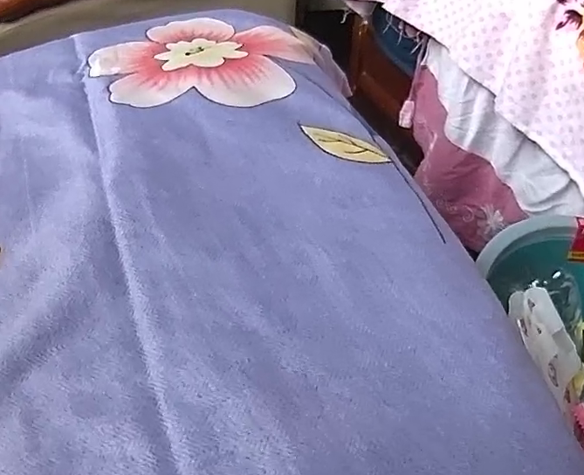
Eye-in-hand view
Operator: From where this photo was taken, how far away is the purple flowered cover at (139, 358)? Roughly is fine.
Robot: about 20 cm
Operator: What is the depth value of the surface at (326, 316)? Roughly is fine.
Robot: about 22 cm
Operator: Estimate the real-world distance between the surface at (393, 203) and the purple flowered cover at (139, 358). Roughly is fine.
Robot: about 14 cm
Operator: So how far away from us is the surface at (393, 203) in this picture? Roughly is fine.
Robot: about 27 cm
